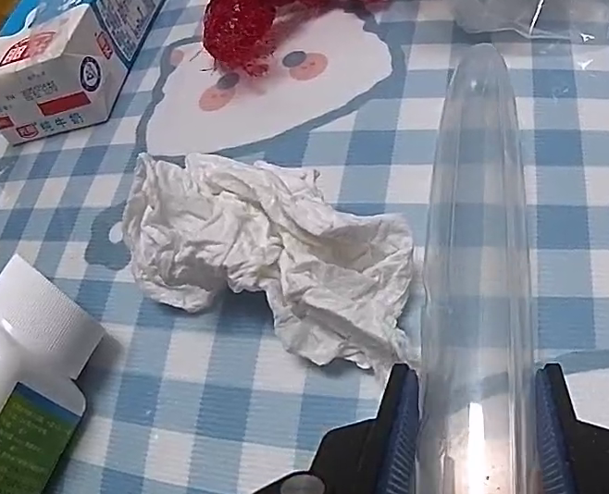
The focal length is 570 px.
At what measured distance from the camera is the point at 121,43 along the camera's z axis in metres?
0.241

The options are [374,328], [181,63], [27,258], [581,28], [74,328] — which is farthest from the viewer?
[181,63]

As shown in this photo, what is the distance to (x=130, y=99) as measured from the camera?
0.238m

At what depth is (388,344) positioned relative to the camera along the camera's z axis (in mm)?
128

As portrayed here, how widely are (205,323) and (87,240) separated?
0.217ft

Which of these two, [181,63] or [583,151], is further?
[181,63]

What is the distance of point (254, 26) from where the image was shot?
0.210m

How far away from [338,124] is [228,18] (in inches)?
2.78

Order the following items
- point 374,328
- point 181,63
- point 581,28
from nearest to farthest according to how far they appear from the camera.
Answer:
1. point 374,328
2. point 581,28
3. point 181,63

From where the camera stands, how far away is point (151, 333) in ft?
0.562

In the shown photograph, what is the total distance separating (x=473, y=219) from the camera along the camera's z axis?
0.147 m

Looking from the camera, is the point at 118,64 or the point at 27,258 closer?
the point at 27,258

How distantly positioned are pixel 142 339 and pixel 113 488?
0.151 ft

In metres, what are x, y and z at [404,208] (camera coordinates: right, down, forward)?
(0.030, -0.011, 0.166)

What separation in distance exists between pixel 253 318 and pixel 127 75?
14.6 cm

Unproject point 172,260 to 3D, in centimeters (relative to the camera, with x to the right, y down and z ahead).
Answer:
(-3.7, 0.4, 15.7)

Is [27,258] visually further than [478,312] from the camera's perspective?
Yes

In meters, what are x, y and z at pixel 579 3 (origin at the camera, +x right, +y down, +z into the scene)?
(0.094, -0.090, 0.175)

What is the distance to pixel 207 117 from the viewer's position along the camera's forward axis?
0.214m

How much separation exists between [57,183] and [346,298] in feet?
0.501

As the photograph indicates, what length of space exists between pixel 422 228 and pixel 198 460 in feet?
0.298

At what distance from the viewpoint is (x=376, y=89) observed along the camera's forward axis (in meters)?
0.196

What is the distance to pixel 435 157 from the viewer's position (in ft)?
0.564
